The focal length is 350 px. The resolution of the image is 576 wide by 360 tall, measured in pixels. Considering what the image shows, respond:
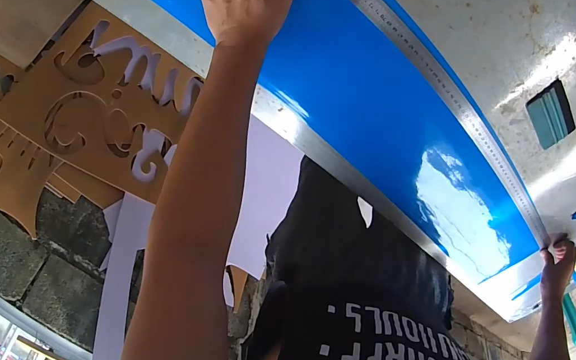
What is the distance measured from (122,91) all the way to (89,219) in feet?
1.562

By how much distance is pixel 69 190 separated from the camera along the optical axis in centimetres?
86.3

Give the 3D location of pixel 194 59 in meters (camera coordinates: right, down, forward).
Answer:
(-0.121, -0.157, 0.418)

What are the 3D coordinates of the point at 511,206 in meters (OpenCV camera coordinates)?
(0.406, 0.051, 0.528)

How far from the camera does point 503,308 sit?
75.3 centimetres

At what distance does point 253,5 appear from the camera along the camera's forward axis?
1.075 ft

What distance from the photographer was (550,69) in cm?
35.5

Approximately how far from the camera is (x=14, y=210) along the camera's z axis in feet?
2.307

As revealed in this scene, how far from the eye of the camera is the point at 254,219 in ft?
4.028

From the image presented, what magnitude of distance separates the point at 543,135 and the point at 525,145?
0.122 ft

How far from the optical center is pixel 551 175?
46.6cm

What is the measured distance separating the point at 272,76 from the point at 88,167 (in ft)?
2.500

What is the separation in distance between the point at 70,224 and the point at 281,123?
2.410 ft

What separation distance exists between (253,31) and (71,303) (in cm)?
78.6

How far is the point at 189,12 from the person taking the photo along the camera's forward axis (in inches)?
14.26

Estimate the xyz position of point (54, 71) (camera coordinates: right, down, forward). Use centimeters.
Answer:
(-79.4, -36.9, 93.9)

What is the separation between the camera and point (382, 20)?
36.2 cm
